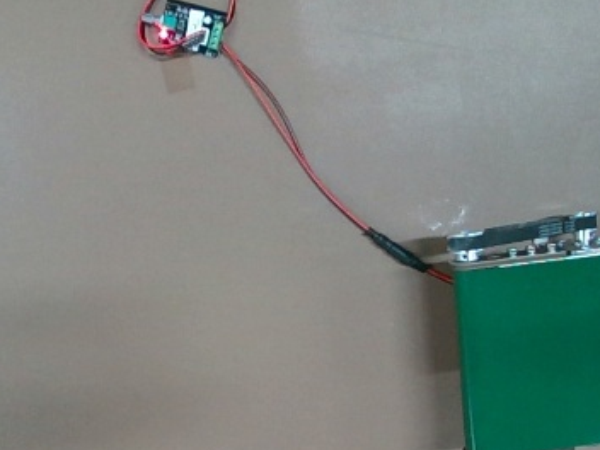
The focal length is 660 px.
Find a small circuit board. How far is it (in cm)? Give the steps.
Pixel: (184, 17)
Opposite edges: (162, 20), (221, 35)
Span in pixels = √((221 − 162)² + (35 − 20)²) = 61 px
Physical span ≈ 4.8 cm
Distance from the camera = focal length × physical span / span in pixels = 660 × 4.8 / 61 = 51.9 cm
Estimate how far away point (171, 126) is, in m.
0.542
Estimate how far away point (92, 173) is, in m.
0.550
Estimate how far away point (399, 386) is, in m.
0.573
